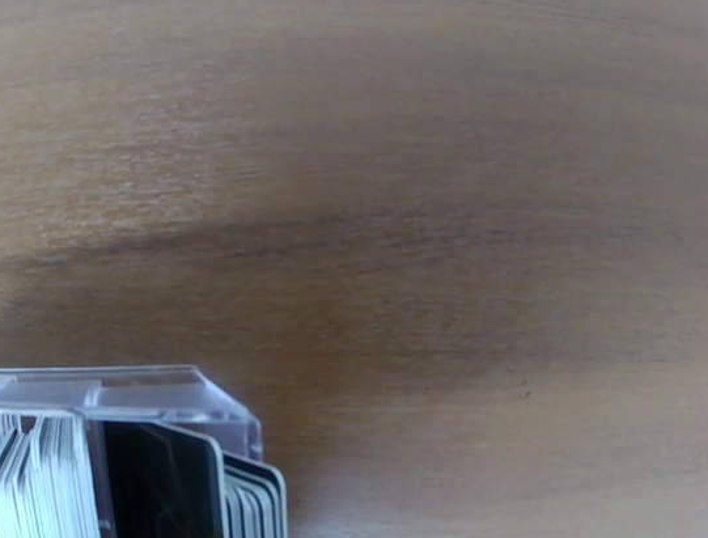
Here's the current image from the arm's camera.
The distance between the lens and the credit cards at <232, 530> is 8.6 centimeters.
The credit cards at <232, 530> and point <503, 482> are 10.2 centimeters apart.
Point <266, 458> has a depth from the camera of 15.3 centimeters.
The estimated depth of point <558, 76> from the camera is 16.9 centimeters.
